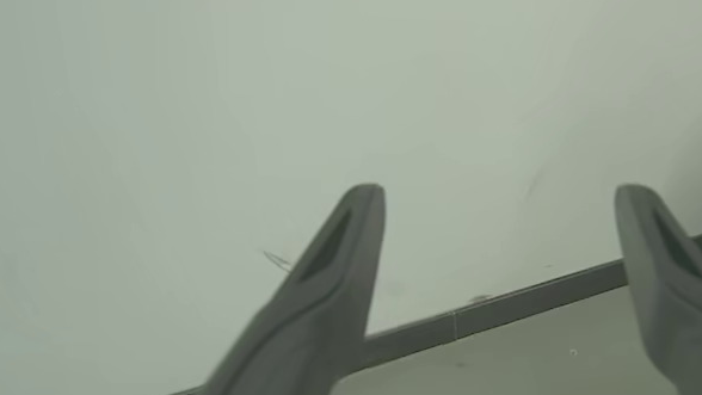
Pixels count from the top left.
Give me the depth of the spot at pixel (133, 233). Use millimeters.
Roughly 548 millimeters.

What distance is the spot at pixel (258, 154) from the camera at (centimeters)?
About 51.9 centimeters from the camera.

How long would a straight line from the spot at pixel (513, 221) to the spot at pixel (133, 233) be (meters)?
Roughly 0.347 meters.

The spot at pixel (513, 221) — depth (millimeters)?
Depth: 604 millimeters.

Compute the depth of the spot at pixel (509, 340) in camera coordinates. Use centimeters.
The depth is 67.2 centimeters.

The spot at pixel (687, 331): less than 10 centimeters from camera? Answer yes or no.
yes

